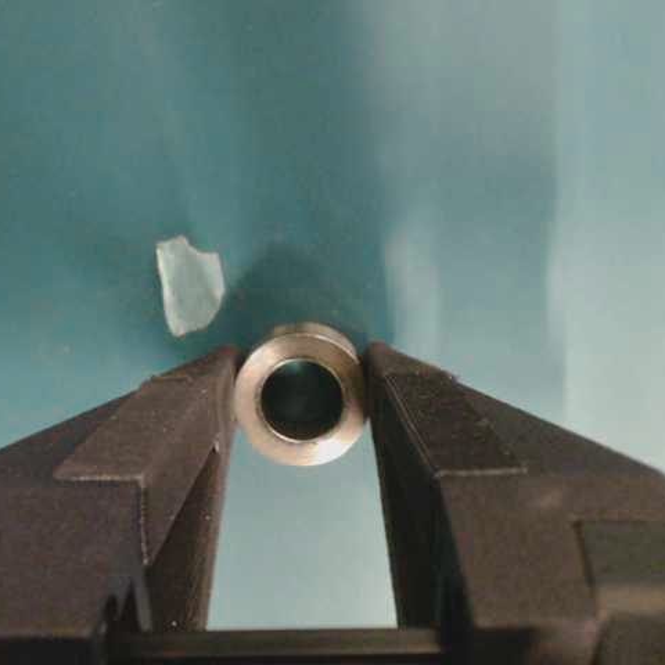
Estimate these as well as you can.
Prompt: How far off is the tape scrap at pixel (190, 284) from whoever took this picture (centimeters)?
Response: 16.7 cm

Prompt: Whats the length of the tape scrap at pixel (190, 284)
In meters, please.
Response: 0.018 m

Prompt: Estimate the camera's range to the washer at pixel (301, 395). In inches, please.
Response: 6.9 in

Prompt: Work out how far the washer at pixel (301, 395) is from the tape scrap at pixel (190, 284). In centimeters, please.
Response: 3.2 cm

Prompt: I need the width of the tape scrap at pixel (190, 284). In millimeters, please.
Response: 12 mm

